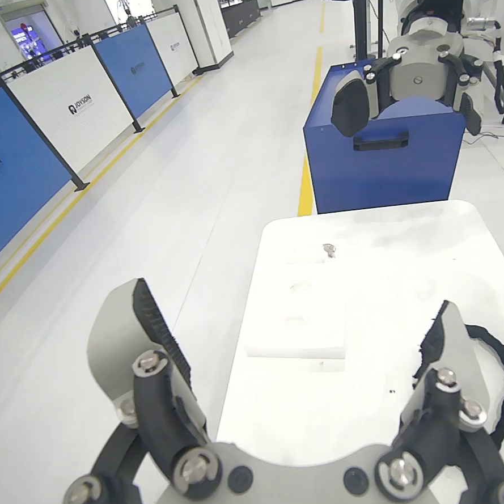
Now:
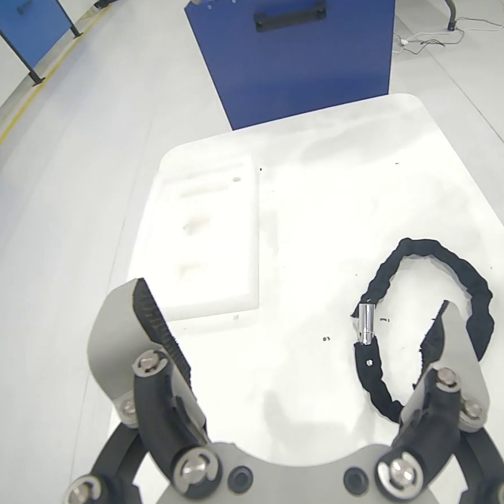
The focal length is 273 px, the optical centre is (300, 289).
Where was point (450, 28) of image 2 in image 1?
out of view
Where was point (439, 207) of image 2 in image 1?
[487, 300]
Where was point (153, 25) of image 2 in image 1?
[241, 97]
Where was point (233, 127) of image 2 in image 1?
[320, 210]
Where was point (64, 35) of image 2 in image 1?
[165, 94]
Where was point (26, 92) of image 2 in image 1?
[128, 137]
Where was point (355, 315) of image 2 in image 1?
[416, 376]
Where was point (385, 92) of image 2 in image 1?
[446, 197]
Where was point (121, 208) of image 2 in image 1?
[199, 249]
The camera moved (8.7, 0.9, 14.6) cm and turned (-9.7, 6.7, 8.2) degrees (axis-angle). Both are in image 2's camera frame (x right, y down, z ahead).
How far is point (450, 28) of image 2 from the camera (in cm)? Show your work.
In image 1: out of view, so can't triangulate
Estimated depth ≈ 186.1 cm
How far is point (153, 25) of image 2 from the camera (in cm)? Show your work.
In image 1: (241, 97)
Lens distortion: too large to triangulate
Estimated depth ≈ 297.6 cm
